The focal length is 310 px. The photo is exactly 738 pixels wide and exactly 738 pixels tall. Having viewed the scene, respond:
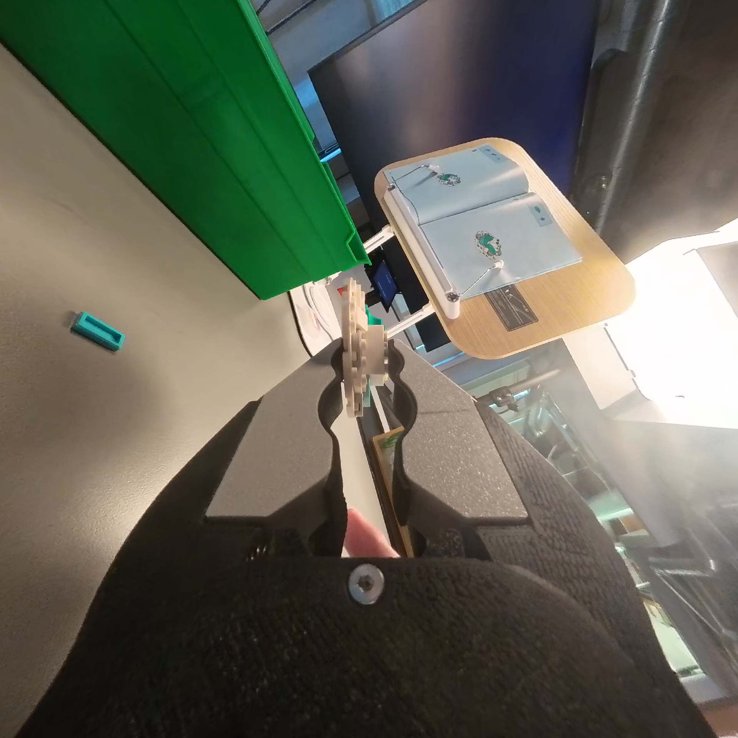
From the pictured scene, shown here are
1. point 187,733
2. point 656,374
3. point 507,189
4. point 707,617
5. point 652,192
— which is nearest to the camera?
point 187,733

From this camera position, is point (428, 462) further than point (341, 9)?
No

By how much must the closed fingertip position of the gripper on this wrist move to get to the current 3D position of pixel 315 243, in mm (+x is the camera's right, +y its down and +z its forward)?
(-41, -83, 85)

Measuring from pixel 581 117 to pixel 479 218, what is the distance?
4.657ft

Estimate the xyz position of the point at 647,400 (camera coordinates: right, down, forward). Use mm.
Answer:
(476, 54, 530)

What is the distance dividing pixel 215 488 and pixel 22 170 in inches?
6.02

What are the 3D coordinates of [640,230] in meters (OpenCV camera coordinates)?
(2.479, -1.268, 2.826)

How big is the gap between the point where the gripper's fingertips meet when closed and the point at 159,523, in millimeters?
109

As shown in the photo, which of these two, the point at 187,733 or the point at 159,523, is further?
the point at 159,523

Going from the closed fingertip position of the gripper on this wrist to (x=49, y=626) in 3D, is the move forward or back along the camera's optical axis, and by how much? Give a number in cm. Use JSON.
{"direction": "back", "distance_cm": 7.7}

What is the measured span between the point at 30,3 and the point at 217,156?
0.261 ft

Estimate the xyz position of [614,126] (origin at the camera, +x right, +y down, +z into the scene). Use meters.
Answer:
(0.979, -0.968, 1.237)

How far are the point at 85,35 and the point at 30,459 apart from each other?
0.608 ft

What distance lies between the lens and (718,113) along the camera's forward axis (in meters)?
1.945

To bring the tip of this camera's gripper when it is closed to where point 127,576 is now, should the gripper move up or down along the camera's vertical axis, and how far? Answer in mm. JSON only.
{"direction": "down", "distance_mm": 50}

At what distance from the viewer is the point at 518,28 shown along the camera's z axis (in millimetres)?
1020

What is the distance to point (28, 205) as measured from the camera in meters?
0.117

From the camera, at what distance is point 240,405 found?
18.5 cm

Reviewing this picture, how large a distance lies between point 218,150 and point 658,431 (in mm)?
4833

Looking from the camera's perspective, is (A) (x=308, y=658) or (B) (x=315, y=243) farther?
(B) (x=315, y=243)

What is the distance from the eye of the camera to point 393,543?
0.326 metres

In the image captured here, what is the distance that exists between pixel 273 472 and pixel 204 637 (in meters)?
0.032

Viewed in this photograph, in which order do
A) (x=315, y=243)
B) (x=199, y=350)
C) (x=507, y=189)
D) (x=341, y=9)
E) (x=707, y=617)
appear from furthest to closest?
(x=707, y=617) > (x=341, y=9) > (x=507, y=189) > (x=315, y=243) > (x=199, y=350)

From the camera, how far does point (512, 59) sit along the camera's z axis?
108.1cm

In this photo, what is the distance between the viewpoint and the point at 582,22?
104.6 cm

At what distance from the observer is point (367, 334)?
0.446ft

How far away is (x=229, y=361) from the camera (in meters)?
0.193
